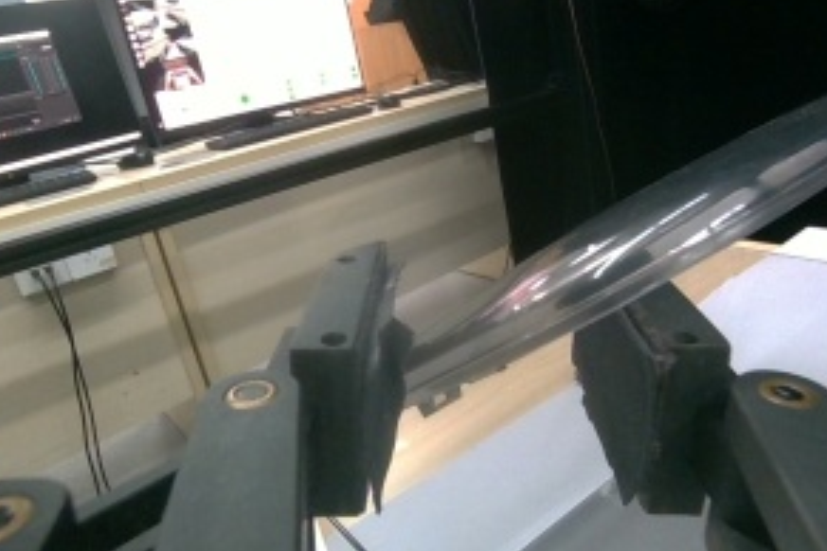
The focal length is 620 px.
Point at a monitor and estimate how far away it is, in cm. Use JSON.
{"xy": [240, 44], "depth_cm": 158.4}
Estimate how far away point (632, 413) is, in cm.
8.2
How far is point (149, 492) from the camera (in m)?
0.065
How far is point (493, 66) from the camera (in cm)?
131.8
